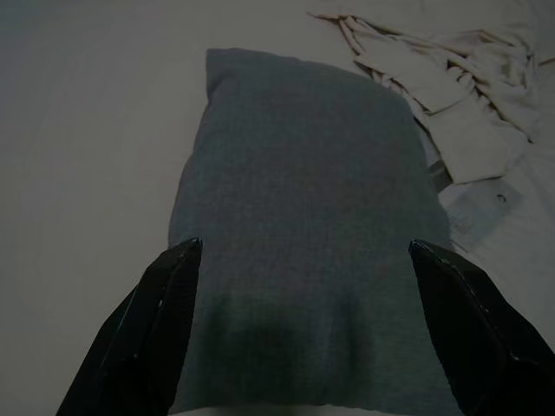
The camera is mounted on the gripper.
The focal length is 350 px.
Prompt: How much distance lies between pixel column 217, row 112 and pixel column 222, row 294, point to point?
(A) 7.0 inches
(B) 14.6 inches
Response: A

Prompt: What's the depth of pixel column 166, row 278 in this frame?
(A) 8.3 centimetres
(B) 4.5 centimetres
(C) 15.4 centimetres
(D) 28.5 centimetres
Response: A

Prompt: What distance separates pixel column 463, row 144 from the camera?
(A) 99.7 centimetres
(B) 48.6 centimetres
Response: B

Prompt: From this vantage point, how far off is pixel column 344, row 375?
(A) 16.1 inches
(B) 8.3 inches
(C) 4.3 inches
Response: B

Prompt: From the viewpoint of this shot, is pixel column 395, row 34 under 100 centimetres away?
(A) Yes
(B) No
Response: A

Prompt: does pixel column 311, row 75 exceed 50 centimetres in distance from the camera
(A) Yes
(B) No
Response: B

